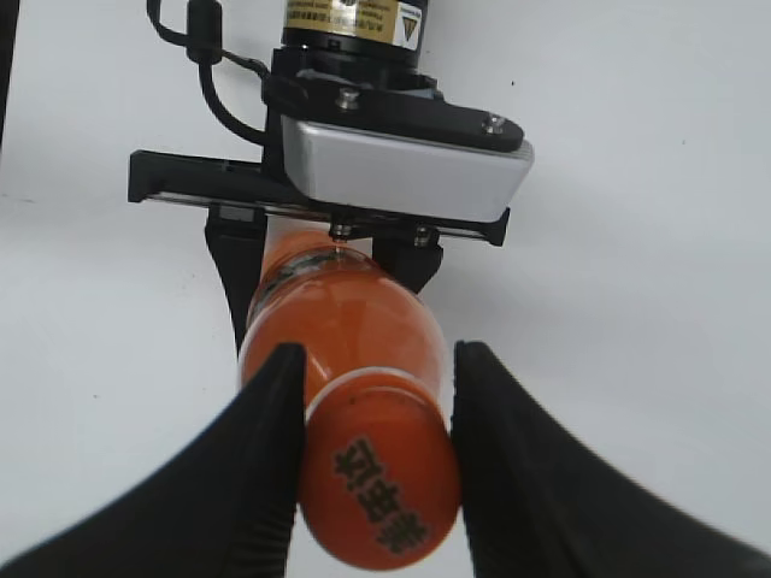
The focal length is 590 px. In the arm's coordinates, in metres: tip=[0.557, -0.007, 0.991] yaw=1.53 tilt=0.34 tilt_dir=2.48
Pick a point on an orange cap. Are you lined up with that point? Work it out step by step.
Orange cap: pixel (381, 481)
Where the gripper would land: (382, 391)
Gap right in the image ≈ -0.004 m
Gap up in the image ≈ -0.010 m
Image right, in the arm's axes = (cos(yaw), sin(yaw)) = (cos(1.53), sin(1.53)) = (0.041, 0.999)
Image up, in the arm's axes = (-sin(yaw), cos(yaw)) = (-0.999, 0.041)
Move = gap right * image right + gap up * image up = -0.004 * (0.041, 0.999) + (-0.010) * (-0.999, 0.041) = (0.010, -0.004) m
New position = tip + move = (0.557, -0.007) + (0.010, -0.004) = (0.567, -0.011) m
Distance to move = sqrt(0.010^2 + (-0.004)^2) = 0.011 m
Lined up (within 0.02 m)? 0.011 < 0.02, so yes
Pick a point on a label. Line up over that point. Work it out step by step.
Label: pixel (392, 23)
Where the gripper would land: (382, 391)
Gap right in the image ≈ 0.030 m
Gap up in the image ≈ 0.099 m
Image right, in the arm's axes = (cos(yaw), sin(yaw)) = (cos(1.53), sin(1.53)) = (0.041, 0.999)
Image up, in the arm's axes = (-sin(yaw), cos(yaw)) = (-0.999, 0.041)
Move = gap right * image right + gap up * image up = 0.030 * (0.041, 0.999) + 0.099 * (-0.999, 0.041) = (-0.098, 0.034) m
New position = tip + move = (0.557, -0.007) + (-0.098, 0.034) = (0.459, 0.027) m
Distance to move = sqrt((-0.098)^2 + 0.034^2) = 0.104 m
Already lined up (within 0.02 m)? 0.104 >= 0.02, so no
